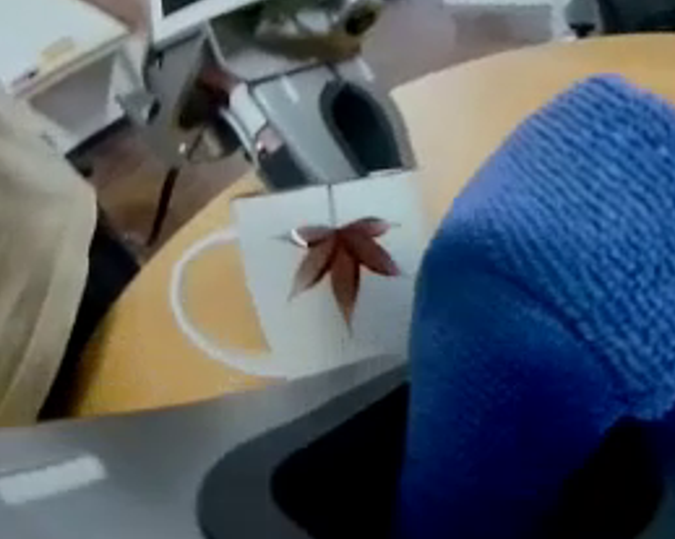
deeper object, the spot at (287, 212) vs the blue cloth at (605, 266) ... the spot at (287, 212)
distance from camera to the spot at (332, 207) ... 6.0 inches
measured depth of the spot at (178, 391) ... 9.5 inches
